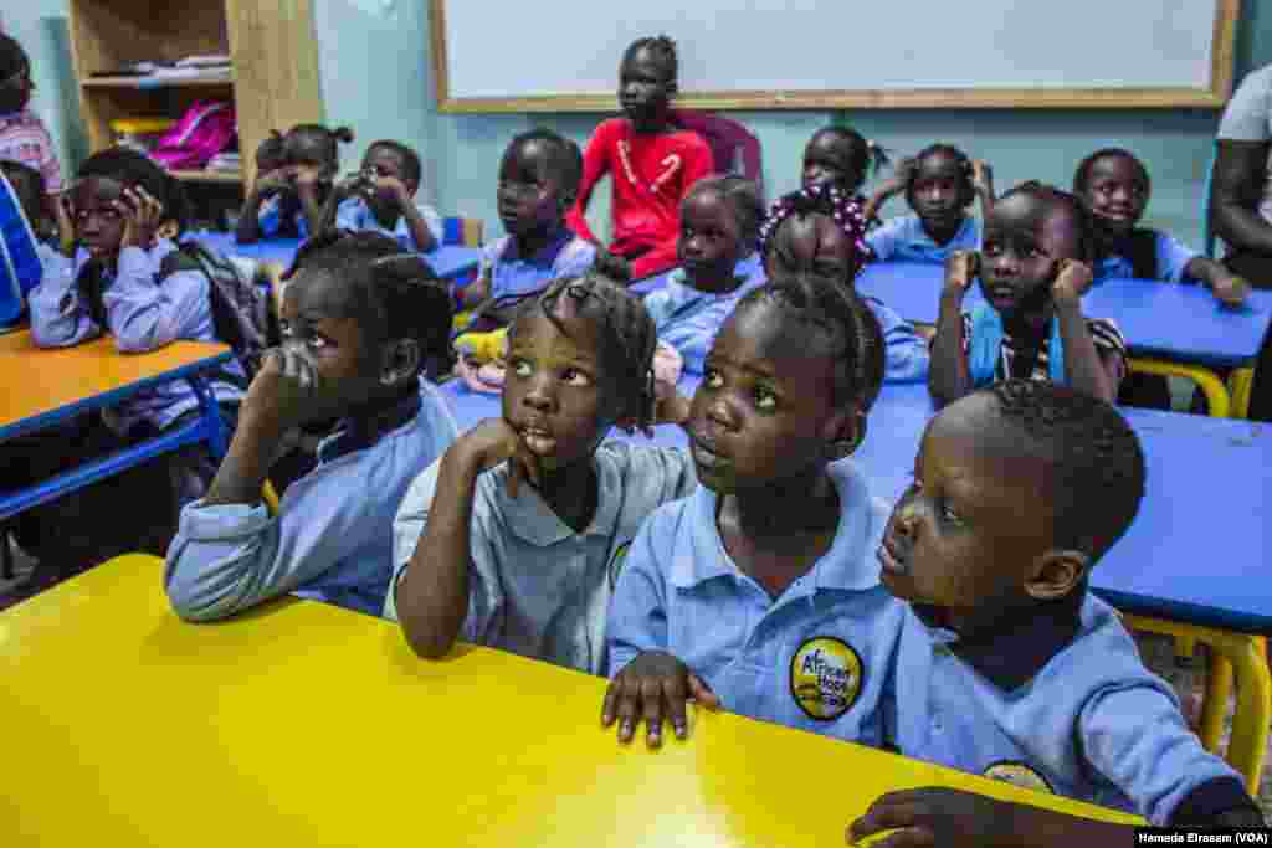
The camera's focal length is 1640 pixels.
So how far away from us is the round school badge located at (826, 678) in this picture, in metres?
Approximately 1.51 m.
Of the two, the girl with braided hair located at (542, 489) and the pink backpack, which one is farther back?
The pink backpack.
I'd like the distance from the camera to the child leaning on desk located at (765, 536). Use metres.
Approximately 1.56 m.
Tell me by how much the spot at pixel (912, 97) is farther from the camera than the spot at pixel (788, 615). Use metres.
Approximately 2.58 m.
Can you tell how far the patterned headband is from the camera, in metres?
Approximately 2.73 m.
